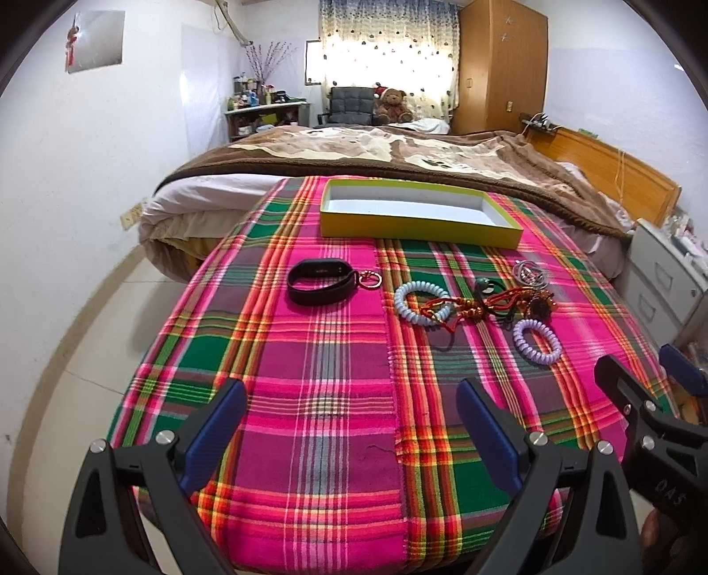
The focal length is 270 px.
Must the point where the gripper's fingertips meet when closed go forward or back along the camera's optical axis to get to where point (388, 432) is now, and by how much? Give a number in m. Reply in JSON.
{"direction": "forward", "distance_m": 0.023}

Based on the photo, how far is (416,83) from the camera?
198.6 cm

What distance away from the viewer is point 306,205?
41.2 cm

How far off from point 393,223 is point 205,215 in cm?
57.3

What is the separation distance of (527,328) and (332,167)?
0.614m

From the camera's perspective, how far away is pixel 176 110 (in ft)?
3.973

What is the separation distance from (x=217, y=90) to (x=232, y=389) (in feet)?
8.783

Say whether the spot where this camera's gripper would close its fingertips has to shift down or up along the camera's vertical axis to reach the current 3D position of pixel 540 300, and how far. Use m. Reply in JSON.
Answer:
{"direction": "up", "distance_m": 0.039}

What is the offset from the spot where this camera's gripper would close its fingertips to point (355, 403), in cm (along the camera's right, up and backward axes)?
(0.4, -3.0, -3.9)

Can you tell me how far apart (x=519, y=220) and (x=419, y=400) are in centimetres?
42.8

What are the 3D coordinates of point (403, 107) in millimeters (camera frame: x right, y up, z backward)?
(523, 1927, -2115)

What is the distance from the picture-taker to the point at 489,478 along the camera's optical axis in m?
0.124

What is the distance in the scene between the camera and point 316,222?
0.365 meters

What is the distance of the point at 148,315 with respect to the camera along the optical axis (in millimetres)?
929

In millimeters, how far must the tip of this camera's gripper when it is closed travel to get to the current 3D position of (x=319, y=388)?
56

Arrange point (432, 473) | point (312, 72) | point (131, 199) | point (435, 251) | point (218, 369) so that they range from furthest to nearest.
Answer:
point (312, 72), point (131, 199), point (435, 251), point (218, 369), point (432, 473)

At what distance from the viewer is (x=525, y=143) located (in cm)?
132.4

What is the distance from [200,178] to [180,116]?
138.8 centimetres

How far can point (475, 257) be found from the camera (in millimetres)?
307

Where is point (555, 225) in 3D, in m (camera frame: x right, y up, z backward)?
(0.424, 0.163, -0.427)

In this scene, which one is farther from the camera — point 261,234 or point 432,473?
point 261,234

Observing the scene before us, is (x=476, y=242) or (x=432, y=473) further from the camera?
(x=476, y=242)

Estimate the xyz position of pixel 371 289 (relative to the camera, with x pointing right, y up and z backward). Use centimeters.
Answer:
(2.0, 1.4, -25.6)

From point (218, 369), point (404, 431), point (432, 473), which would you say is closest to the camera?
point (432, 473)

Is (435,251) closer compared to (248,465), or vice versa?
(248,465)

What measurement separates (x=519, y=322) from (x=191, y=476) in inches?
10.38

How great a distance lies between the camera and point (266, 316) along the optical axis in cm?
22.8
